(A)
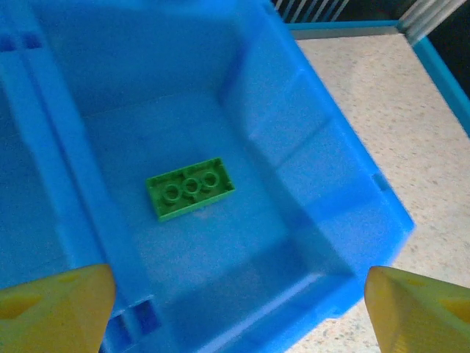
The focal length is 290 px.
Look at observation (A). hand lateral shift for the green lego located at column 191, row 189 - left 3.9 cm
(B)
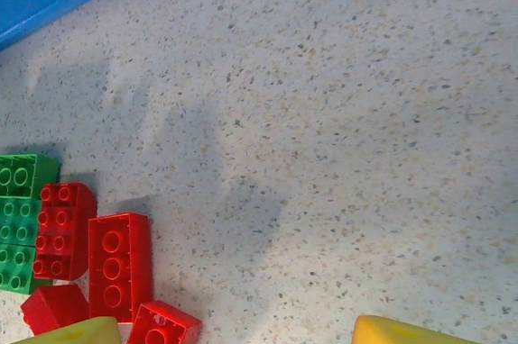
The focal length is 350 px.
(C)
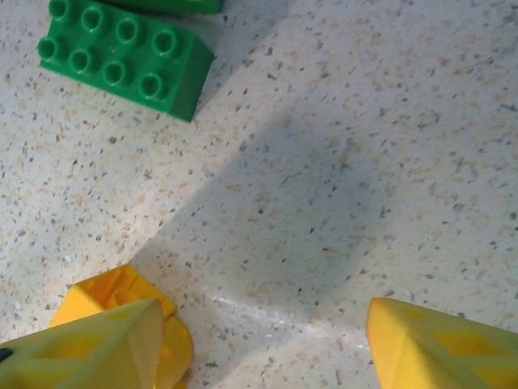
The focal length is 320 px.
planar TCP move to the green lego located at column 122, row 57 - left 5.4 cm, then up 6.7 cm
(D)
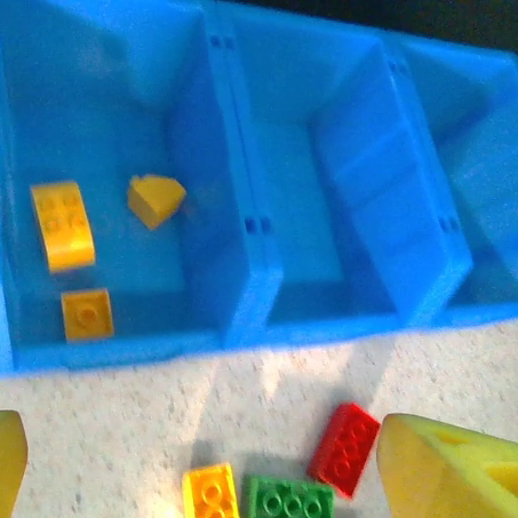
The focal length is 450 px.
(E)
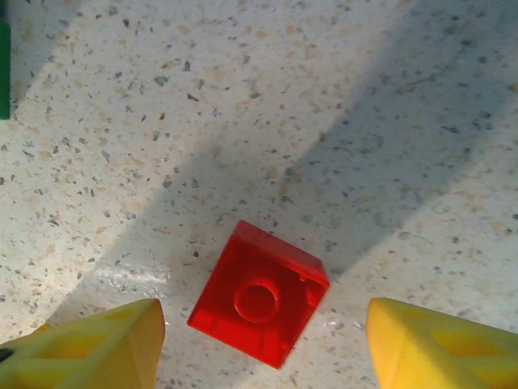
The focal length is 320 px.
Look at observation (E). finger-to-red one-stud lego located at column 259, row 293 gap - 0.7 cm
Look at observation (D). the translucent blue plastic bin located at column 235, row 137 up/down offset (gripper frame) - up 2.2 cm
